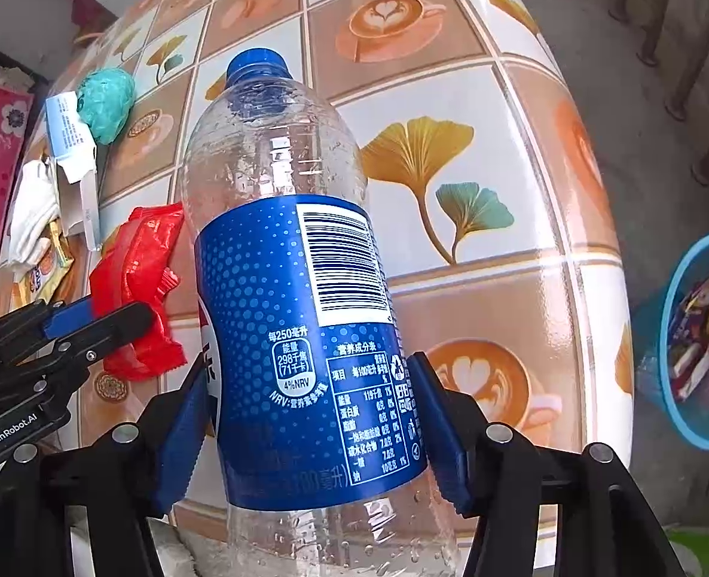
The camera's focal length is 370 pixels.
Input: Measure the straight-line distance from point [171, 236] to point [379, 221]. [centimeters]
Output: 11.3
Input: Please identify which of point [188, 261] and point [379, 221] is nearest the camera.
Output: point [379, 221]
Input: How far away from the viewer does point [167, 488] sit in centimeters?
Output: 6.1
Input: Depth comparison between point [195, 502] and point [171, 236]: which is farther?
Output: point [171, 236]
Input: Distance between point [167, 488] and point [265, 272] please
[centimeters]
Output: 5.5
